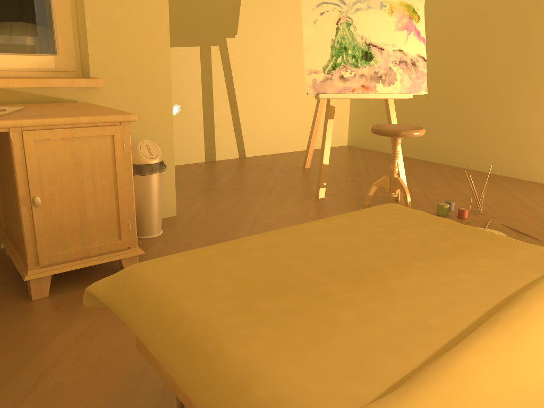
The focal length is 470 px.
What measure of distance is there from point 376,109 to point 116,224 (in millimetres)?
3990

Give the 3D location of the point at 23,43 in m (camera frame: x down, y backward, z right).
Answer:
(-0.81, -2.38, -1.26)

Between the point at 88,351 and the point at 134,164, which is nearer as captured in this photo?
the point at 88,351

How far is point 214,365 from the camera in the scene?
84 centimetres

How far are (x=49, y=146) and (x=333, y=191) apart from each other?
7.48ft

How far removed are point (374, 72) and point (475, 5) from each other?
1.60 meters

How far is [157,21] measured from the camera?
2613 millimetres

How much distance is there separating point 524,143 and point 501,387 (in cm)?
395

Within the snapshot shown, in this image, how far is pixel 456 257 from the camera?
1.30 m

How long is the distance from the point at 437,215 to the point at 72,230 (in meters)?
2.24

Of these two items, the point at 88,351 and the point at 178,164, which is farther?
the point at 178,164

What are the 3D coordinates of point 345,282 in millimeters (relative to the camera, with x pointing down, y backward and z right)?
(191, -1139, 177)

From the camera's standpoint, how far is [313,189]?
12.1 feet

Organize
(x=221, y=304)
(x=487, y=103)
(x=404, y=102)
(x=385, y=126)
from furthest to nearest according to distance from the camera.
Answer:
(x=404, y=102)
(x=487, y=103)
(x=385, y=126)
(x=221, y=304)

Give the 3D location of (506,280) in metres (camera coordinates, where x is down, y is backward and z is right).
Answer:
(0.19, -1.17, 0.58)

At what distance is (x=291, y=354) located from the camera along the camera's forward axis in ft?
2.79

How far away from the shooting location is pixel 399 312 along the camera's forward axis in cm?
100

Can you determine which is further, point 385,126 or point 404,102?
point 404,102

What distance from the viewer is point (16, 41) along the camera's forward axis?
7.74 ft

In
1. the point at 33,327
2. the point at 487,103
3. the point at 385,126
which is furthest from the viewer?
the point at 487,103

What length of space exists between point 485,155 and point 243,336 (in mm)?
4134

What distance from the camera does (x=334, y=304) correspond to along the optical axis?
1029 mm

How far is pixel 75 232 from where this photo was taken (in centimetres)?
193
